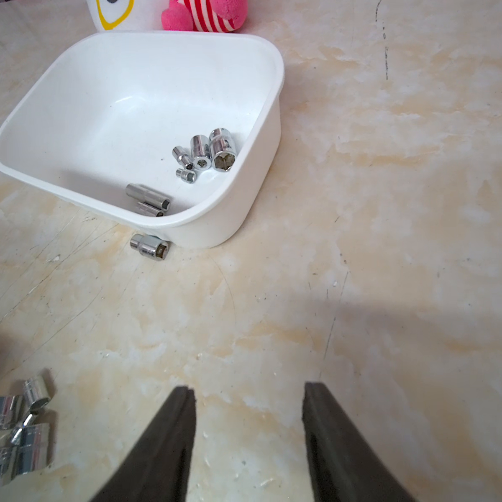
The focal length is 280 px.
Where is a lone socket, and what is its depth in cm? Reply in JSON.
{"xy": [151, 246], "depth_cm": 23.0}
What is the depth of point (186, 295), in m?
0.22
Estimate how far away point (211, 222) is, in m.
0.19
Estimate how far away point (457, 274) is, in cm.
18.1
